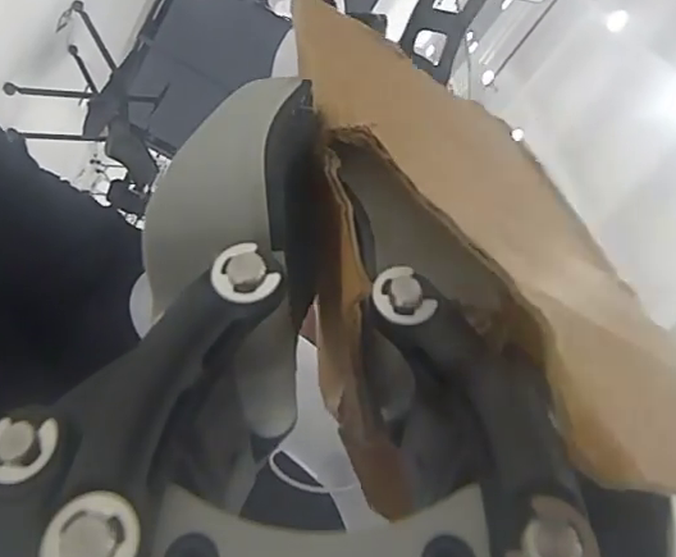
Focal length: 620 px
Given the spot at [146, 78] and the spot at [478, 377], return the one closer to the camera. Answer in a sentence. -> Between the spot at [146, 78] and the spot at [478, 377], the one closer to the camera is the spot at [478, 377].
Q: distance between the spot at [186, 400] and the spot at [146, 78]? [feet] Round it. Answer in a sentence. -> The segment joining the spot at [186, 400] and the spot at [146, 78] has a length of 13 feet.
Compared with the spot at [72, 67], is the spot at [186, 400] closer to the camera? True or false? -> true
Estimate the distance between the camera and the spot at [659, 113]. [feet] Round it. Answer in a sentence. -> The spot at [659, 113] lies at roughly 18 feet from the camera.
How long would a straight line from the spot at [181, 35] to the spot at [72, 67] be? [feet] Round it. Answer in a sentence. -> Measured in 3D, the distance from the spot at [181, 35] to the spot at [72, 67] is 3 feet.
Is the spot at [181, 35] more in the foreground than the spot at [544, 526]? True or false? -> false
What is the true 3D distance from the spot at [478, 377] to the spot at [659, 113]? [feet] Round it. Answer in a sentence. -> distance from the spot at [478, 377] to the spot at [659, 113] is roughly 21 feet
